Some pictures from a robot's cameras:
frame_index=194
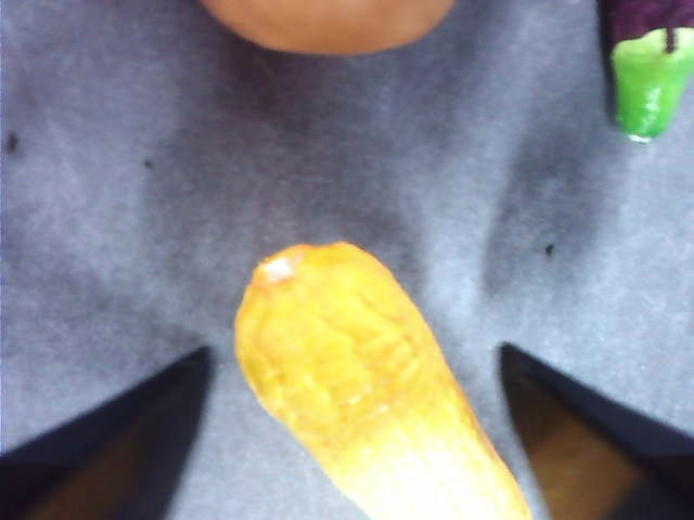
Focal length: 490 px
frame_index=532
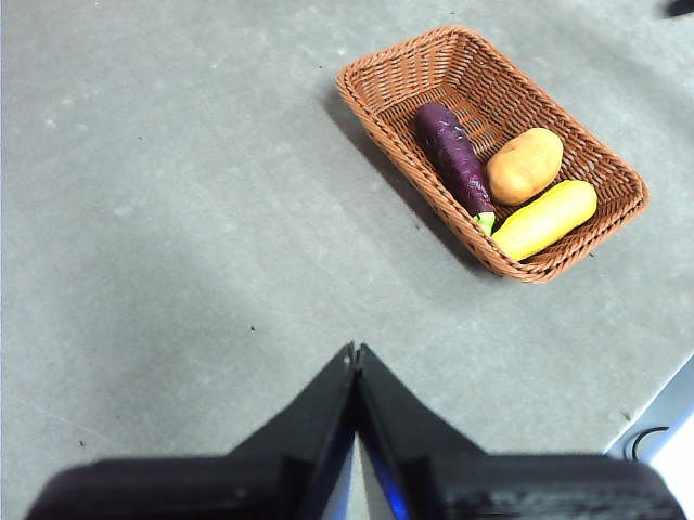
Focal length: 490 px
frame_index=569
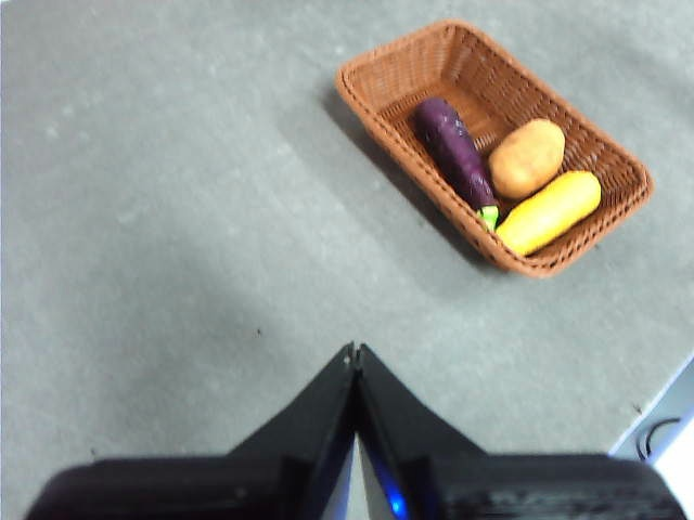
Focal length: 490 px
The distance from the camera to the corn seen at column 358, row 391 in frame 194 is 10.3 cm.
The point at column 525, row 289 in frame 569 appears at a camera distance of 47.0 cm.
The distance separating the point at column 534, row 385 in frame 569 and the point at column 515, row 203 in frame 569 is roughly 17.7 cm.
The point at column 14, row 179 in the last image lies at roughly 47.2 cm from the camera.
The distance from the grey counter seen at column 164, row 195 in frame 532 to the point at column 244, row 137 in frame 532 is 10.8 cm.
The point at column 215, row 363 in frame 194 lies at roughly 13.6 cm from the camera.
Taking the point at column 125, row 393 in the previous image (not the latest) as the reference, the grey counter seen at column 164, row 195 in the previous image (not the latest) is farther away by 9.5 cm.
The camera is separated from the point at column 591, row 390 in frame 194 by 10.2 cm.
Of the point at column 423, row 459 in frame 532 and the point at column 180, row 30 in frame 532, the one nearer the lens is the point at column 423, row 459 in frame 532.
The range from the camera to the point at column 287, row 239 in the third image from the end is 13.5 cm.
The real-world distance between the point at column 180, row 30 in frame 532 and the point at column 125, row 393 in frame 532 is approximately 43.9 cm.
